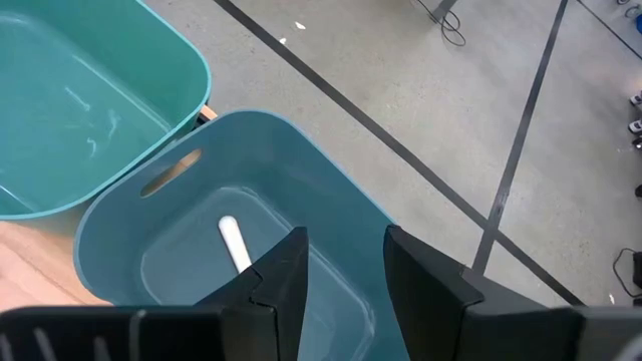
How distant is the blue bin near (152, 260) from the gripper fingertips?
About 25.9 cm.
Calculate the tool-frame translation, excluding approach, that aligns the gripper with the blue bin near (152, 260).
16.4 cm left, 11.8 cm down.
